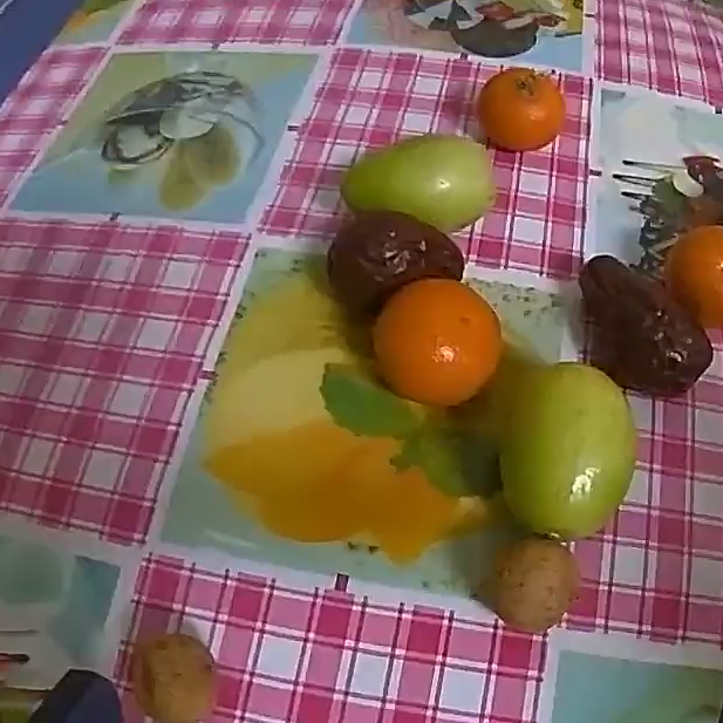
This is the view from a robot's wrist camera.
**Which way across the photo must the green fruit at [567, 457] be dragged so that it reaches the orange at [437, 335]? Answer right or left.**
left

**For grasp planning: is the width of the green fruit at [567, 457] more than 18 mm?**
yes

**Hey, quick question: would the orange at [437, 335] be narrow enough for the gripper if the fingers open to 74 mm?**
yes

